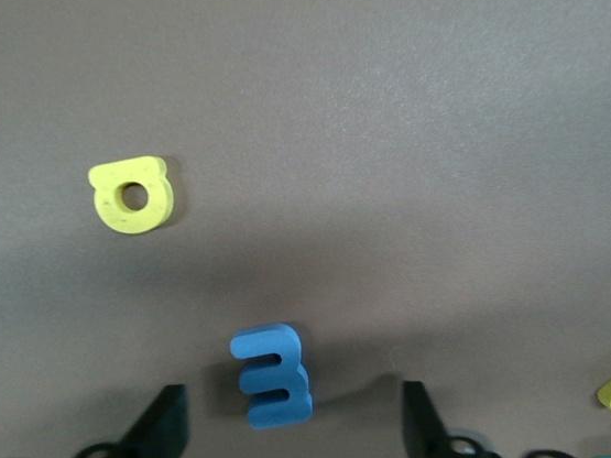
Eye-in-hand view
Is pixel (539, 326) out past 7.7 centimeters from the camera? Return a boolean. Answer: True
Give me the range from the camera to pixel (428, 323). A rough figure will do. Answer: 15 centimeters
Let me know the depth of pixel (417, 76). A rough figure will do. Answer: 14 centimeters
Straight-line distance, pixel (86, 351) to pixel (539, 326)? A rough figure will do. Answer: 17 centimeters
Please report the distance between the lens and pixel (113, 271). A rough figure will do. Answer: 15 centimeters
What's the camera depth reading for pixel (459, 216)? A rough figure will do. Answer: 15 centimeters
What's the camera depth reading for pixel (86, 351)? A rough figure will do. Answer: 16 centimeters
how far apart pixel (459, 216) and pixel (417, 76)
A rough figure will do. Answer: 5 centimeters
